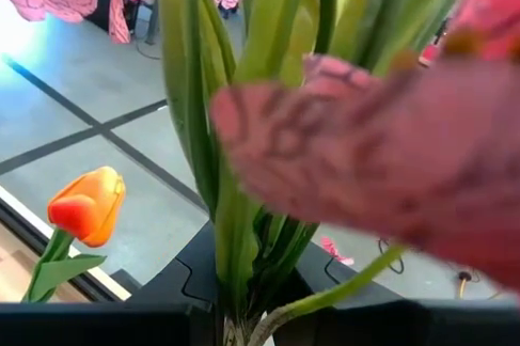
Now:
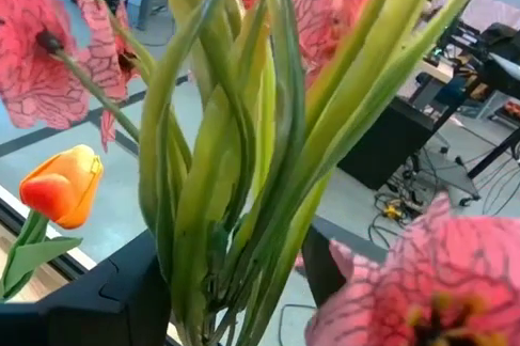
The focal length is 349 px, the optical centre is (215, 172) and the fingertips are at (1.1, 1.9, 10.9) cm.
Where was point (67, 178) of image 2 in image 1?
[93, 199]
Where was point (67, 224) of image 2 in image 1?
[93, 243]
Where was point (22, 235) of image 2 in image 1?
[47, 252]
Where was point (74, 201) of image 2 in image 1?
[99, 220]
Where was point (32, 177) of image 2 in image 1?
[59, 198]
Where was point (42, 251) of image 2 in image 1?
[65, 268]
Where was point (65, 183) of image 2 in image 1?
[91, 203]
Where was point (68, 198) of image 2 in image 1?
[94, 217]
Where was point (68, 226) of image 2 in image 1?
[94, 245]
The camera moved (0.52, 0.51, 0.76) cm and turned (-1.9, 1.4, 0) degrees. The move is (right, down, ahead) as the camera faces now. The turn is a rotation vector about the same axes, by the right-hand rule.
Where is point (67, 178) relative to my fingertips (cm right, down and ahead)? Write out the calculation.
Same point in image 1: (93, 199)
Lens distortion: small
With the camera's turn undone = (93, 199) rotated by (1.9, -1.4, 0) degrees = (84, 188)
Shift in x = 84 - 67 = 17 px
Pixels from centre = 84 - 215 = -131 px
Depth = (focal length * move right - pixels from centre * move ahead) / shift = (349 * 0.52 - (-131) * 0.76) / 17 = (181.48 - (-99.56)) / 17 = 281.04 / 17 = 16.5 cm
Right of the camera = (x - centre x) * depth / focal length = (67 - 215) * 16.5 / 349 = -7.0 cm
Down from the camera = (y - centre y) * depth / focal length = (178 - 172) * 16.5 / 349 = 0.3 cm
From the fingertips = (right, down, depth) - fingertips = (-7.0, 0.3, 16.5) - (1.1, 1.9, 10.9) = (-8.1, -1.6, 5.6) cm
Would closing now pinch that exact spot? no
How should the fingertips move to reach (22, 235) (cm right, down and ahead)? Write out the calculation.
Same point in image 1: (47, 252)
Lens distortion: small
With the camera's turn undone = (47, 252) rotated by (1.9, -1.4, 0) degrees = (38, 241)
Shift in x = 38 - 22 = 16 px
Pixels from centre = 38 - 215 = -177 px
Depth = (focal length * move right - pixels from centre * move ahead) / shift = (349 * 0.52 - (-177) * 0.76) / 16 = (181.48 - (-134.52)) / 16 = 316 / 16 = 19.8 cm
Right of the camera ≈ -11.1 cm
Down from the camera ≈ 3.6 cm
From the fingertips = (right, down, depth) - fingertips = (-11.1, 3.6, 19.8) - (1.1, 1.9, 10.9) = (-12.2, 1.7, 8.9) cm
Would closing now pinch that exact spot? no
